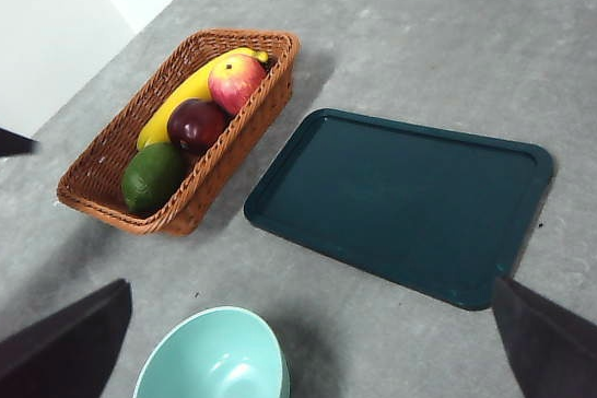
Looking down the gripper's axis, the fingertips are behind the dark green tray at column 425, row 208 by 293 mm.
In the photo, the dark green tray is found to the right of the gripper.
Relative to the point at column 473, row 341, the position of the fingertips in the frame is higher.
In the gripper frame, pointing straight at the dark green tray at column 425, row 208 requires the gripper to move down.
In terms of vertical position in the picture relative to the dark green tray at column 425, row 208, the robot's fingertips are further down.
